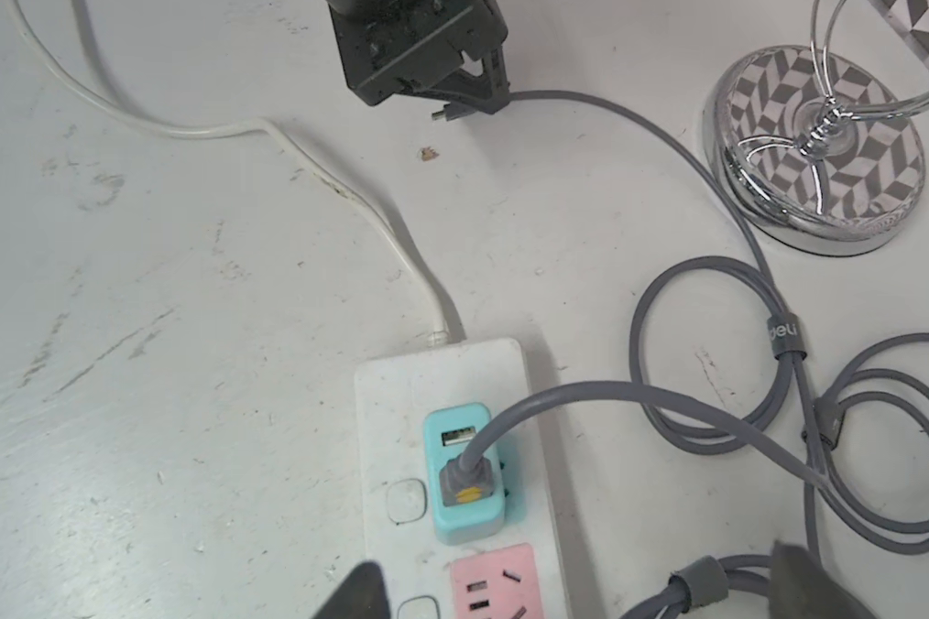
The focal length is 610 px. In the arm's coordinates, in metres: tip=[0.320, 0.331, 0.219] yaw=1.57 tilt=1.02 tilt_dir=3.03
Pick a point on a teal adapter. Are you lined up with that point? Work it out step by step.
Teal adapter: at (470, 521)
Going straight down, the gripper lands at: (455, 616)
Offset right in the picture: about 0.002 m
Offset up in the picture: about 0.029 m
Picture right, in the arm's axes = (cos(yaw), sin(yaw)) = (cos(1.57), sin(1.57)) = (0.001, 1.000)
Picture up, in the arm's axes = (-sin(yaw), cos(yaw)) = (-1.000, 0.001)
Move = offset right * picture right + offset up * picture up = 0.002 * (0.001, 1.000) + 0.029 * (-1.000, 0.001) = (-0.029, 0.002) m
Goal = tip + move = (0.320, 0.331) + (-0.029, 0.002) = (0.291, 0.333) m
Length of the move = sqrt((-0.029)^2 + 0.002^2) = 0.029 m
Lined up (within 0.02 m)? 0.029 >= 0.02, so no
